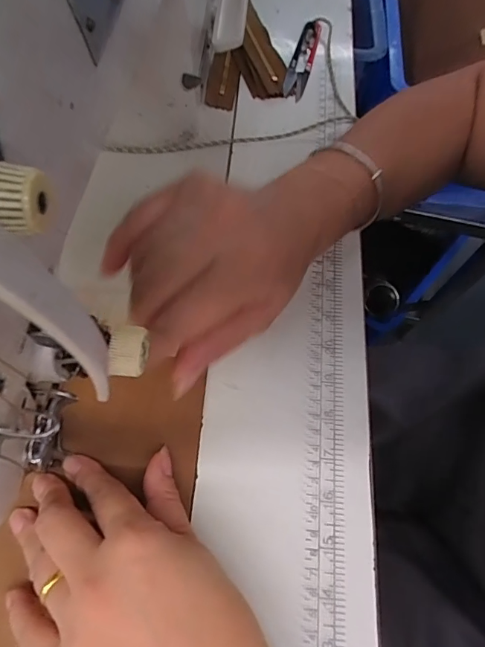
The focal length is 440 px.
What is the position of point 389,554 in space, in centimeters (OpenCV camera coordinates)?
(12.1, 19.0, 35.9)

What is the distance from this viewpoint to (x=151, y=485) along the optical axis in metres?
0.251

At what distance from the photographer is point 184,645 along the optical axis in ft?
0.606

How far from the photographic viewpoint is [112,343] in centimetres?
16.6

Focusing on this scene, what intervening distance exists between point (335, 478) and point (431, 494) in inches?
8.49

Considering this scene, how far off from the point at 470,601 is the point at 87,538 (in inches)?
11.69

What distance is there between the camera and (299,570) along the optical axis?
0.254 meters

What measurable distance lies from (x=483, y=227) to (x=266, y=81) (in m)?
0.468

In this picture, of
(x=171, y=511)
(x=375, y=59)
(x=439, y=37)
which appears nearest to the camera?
(x=171, y=511)

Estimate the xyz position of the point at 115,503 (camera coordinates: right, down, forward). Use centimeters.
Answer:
(-6.5, 9.2, 22.3)

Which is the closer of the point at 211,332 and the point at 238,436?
the point at 211,332

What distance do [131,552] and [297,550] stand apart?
0.356 feet

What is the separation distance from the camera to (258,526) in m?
0.262

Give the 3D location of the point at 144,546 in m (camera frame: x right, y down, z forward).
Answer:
(-0.044, 0.101, 0.198)

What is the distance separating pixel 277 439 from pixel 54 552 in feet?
0.455

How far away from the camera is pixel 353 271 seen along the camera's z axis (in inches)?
13.24

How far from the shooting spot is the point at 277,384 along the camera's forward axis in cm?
29.8

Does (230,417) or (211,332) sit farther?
(230,417)

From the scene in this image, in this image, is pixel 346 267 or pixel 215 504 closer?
pixel 215 504

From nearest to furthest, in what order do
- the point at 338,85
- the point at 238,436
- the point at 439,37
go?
the point at 238,436 → the point at 338,85 → the point at 439,37

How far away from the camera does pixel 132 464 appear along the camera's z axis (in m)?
0.271

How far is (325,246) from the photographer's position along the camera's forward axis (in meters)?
0.271

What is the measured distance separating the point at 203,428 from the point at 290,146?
0.259 m
